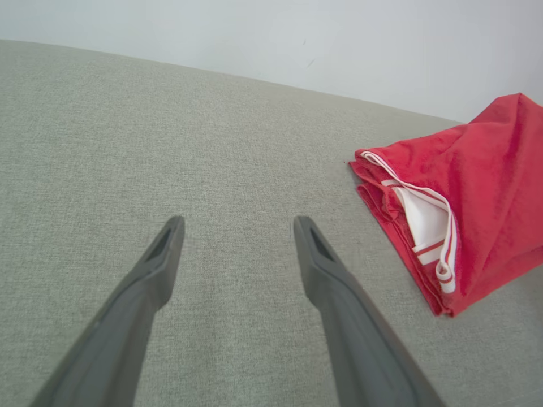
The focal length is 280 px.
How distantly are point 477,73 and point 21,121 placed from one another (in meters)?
0.969

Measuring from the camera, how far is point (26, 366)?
12.1cm

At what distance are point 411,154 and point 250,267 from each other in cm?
20.3

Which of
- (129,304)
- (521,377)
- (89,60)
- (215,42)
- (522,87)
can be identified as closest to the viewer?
(129,304)

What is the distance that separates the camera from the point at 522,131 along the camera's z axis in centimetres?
27.1

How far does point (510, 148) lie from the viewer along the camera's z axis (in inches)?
10.59

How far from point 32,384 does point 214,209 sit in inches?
5.77

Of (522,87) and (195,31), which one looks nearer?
(195,31)

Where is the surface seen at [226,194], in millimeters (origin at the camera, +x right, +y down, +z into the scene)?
(-38, -7, 227)

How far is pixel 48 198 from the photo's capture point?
0.562 ft

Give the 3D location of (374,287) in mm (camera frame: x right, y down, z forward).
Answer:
(79, 66, 228)

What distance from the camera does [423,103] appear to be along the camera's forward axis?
0.788 m

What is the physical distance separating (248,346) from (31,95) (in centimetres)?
29.7

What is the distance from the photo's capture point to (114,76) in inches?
11.71

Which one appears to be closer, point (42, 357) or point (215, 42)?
point (42, 357)

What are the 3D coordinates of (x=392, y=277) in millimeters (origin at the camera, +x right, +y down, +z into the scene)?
(97, 61, 240)

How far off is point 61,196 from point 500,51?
3.237 ft

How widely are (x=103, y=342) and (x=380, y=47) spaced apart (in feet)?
2.467

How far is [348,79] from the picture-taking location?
2.224 feet

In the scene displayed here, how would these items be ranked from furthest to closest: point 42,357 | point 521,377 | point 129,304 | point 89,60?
point 89,60 > point 521,377 > point 42,357 > point 129,304

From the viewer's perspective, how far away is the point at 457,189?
26.2cm

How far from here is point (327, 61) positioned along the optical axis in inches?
24.88

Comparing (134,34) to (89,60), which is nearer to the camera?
(89,60)
